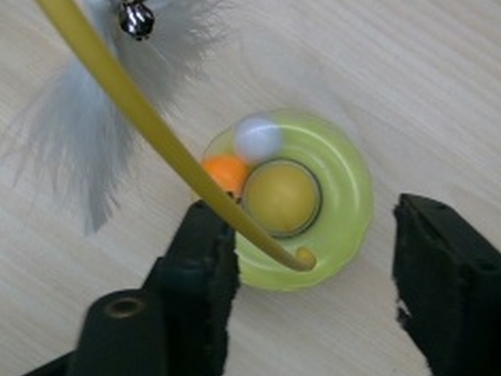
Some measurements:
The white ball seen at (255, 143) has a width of 0.9 in.
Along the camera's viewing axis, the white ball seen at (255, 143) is 8.5 in out.
